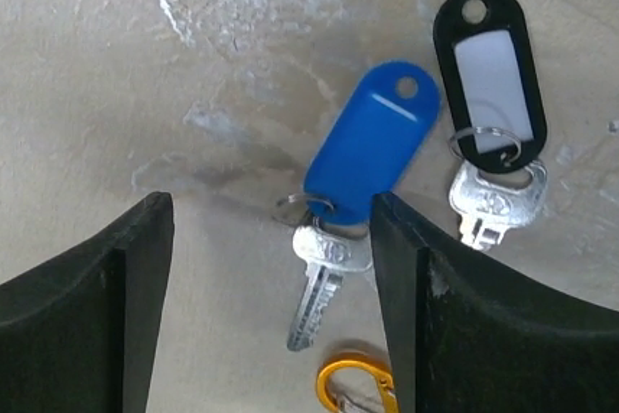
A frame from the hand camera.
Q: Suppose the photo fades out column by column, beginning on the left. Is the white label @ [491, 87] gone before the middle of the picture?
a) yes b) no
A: b
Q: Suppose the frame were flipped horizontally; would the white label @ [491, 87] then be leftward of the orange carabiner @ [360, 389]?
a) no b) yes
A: b
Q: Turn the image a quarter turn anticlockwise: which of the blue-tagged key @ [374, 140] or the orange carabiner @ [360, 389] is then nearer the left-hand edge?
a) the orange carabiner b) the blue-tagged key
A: b
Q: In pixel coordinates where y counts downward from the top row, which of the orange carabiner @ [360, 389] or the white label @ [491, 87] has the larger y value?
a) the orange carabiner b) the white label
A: a
